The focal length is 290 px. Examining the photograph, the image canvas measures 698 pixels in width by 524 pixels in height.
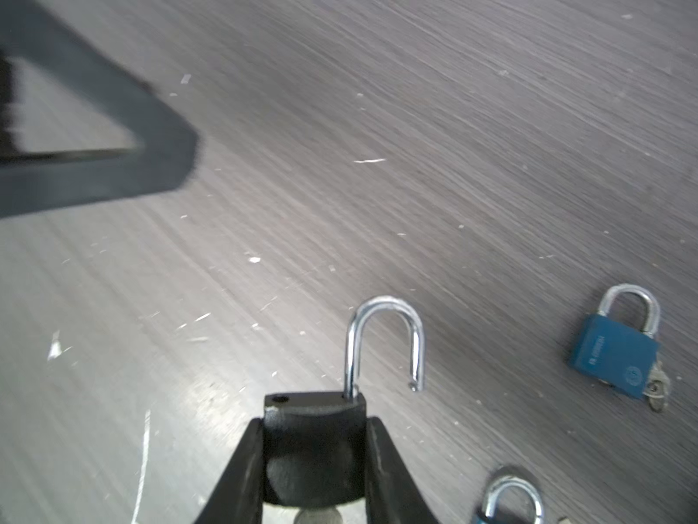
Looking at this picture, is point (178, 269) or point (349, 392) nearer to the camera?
point (349, 392)

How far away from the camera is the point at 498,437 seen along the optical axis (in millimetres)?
199

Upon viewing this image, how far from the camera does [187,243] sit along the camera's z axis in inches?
8.90

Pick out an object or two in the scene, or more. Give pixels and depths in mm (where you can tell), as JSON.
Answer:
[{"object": "black padlock", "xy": [316, 436], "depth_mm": 79}, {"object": "table", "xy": [457, 136], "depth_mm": 241}, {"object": "silvery disc", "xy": [316, 516]}, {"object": "open shackle", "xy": [385, 335]}]

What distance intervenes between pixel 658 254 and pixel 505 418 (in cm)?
14.5

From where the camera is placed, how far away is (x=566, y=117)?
242 mm

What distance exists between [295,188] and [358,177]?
0.051 metres

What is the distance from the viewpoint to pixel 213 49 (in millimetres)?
262

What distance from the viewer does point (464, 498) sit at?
0.631 feet

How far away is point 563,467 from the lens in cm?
19.6

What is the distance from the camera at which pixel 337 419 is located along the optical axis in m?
0.085

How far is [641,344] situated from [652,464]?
0.067 metres

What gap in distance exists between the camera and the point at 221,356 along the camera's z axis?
20.9 cm

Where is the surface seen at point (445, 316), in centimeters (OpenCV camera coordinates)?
(6.5, 3.6, 21.4)

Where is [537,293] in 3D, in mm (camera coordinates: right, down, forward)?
(126, 20, 217)

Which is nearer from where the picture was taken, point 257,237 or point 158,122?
point 158,122

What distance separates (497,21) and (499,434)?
0.969 feet

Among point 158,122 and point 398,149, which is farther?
point 398,149
